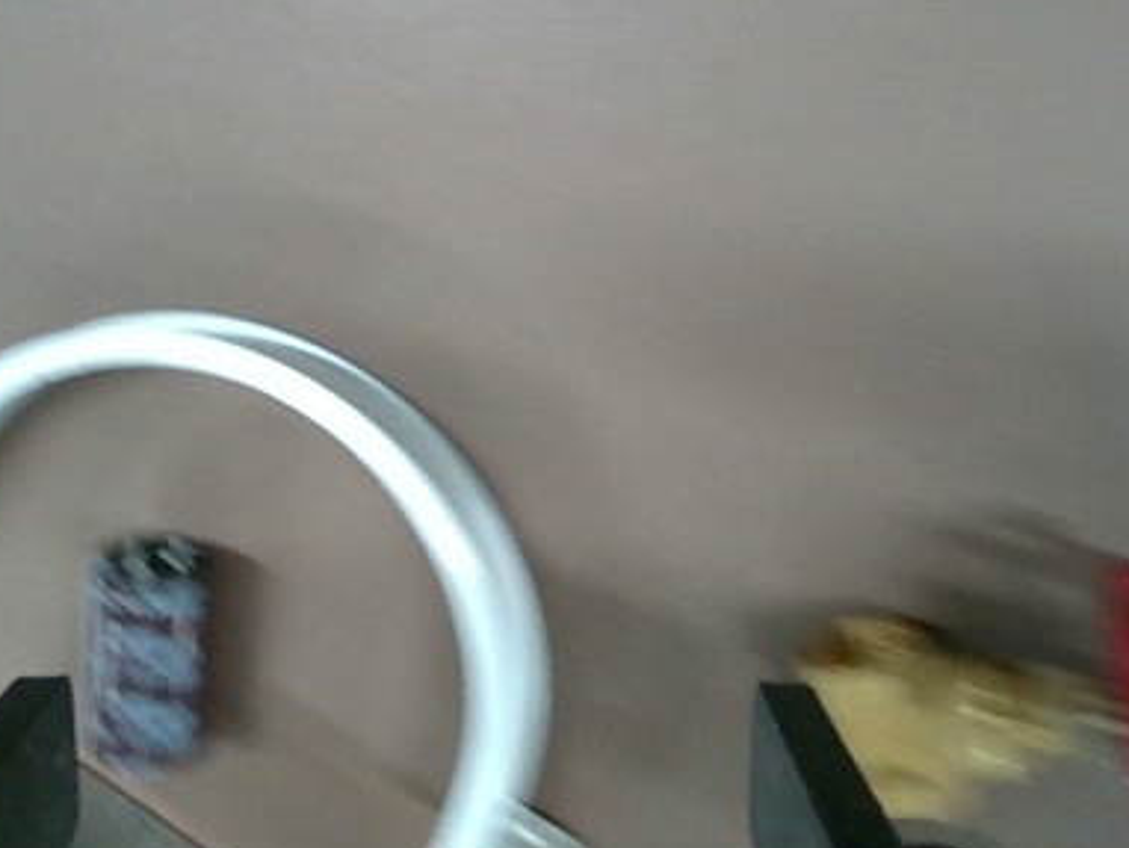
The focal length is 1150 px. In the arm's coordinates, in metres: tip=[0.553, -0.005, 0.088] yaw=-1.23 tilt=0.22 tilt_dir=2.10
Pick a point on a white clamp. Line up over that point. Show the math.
White clamp: pixel (418, 506)
Going straight down, the gripper lands at: (526, 543)
Gap right in the picture: about -0.018 m
Gap up in the picture: about 0.014 m
Picture right, in the arm's axes = (cos(yaw), sin(yaw)) = (cos(-1.23), sin(-1.23)) = (0.334, -0.942)
Picture up, in the arm's axes = (-sin(yaw), cos(yaw)) = (0.942, 0.334)
Move = gap right * picture right + gap up * picture up = -0.018 * (0.334, -0.942) + 0.014 * (0.942, 0.334) = (0.007, 0.022) m
Target = tip + move = (0.553, -0.005) + (0.007, 0.022) = (0.560, 0.017) m
Length of the move = sqrt(0.007^2 + 0.022^2) = 0.023 m
Lined up before moving (within 0.02 m)? 0.023 >= 0.02, so no
